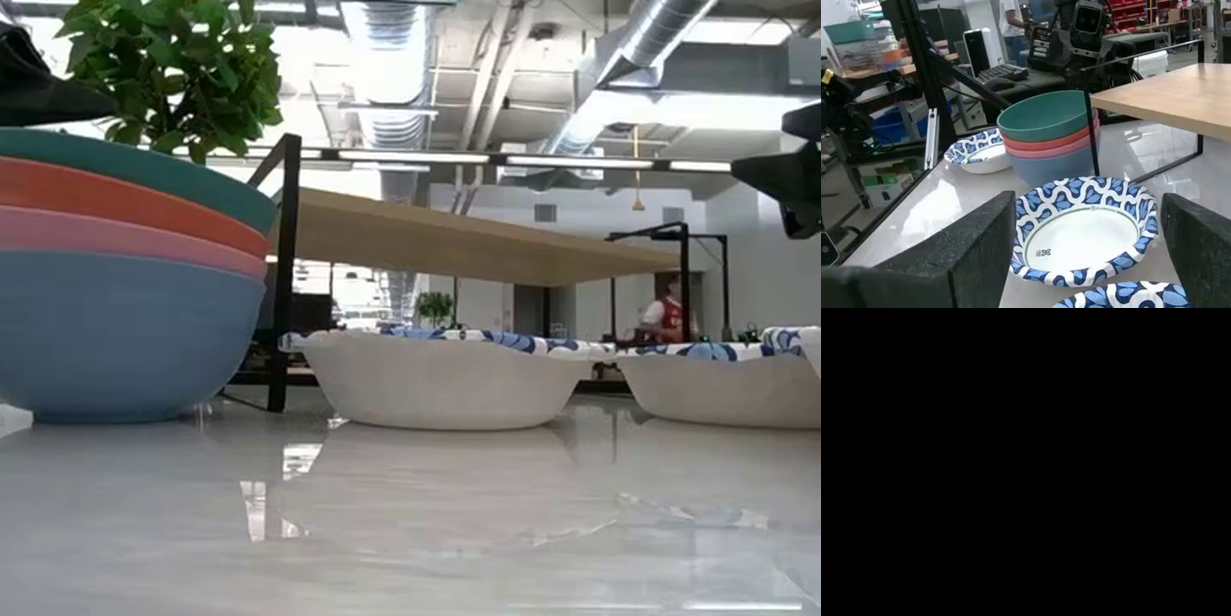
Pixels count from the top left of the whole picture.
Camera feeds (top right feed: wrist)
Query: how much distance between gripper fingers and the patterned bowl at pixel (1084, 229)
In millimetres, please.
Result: Approximately 281mm
